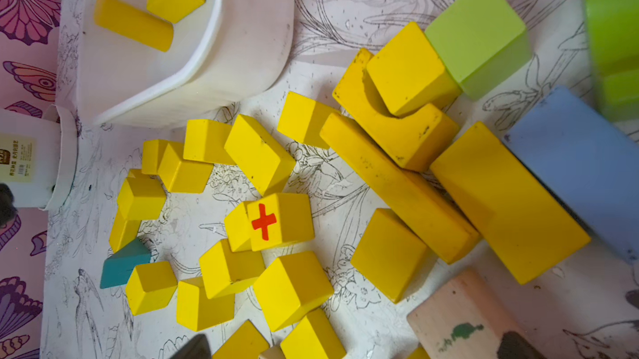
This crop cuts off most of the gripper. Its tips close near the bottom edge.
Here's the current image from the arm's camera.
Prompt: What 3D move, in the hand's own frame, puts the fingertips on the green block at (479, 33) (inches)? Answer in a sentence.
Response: The move is 2.0 inches right, 3.3 inches up and 2.8 inches forward.

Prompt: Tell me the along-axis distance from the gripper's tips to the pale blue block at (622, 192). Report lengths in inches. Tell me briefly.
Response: About 1.2 inches along the axis.

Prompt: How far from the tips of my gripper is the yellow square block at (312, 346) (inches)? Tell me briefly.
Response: About 3.7 inches straight-line.

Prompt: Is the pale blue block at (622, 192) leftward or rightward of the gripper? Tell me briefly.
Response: Going by the photo, right.

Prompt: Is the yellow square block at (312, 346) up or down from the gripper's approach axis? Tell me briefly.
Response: It's down.

